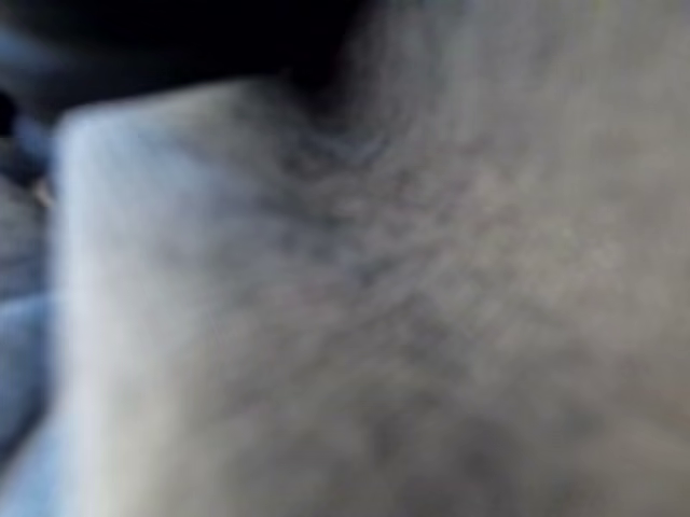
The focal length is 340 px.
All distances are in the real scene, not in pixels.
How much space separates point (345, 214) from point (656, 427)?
5.1cm

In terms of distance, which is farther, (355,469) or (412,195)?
(412,195)

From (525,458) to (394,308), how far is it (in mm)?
25

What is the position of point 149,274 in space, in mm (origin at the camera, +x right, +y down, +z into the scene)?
(-29, 0, 56)

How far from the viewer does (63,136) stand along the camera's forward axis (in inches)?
2.52

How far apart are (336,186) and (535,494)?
0.05 meters

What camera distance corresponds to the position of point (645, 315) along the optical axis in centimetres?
4.5

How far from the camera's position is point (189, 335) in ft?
0.17

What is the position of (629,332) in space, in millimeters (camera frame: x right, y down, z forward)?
(38, 7, 44)

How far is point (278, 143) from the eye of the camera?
2.45 inches

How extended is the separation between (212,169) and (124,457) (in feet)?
0.15

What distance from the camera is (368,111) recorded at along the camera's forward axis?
0.06 metres

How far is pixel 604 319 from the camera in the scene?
0.149 feet

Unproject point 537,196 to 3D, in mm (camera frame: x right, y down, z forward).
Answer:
(32, -12, 52)

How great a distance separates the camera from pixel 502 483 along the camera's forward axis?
3.9 cm

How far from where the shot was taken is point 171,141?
0.201ft

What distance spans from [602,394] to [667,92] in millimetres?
50

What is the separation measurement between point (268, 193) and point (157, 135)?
0.075ft

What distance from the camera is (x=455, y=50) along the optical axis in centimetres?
5.3

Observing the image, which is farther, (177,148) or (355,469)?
(177,148)
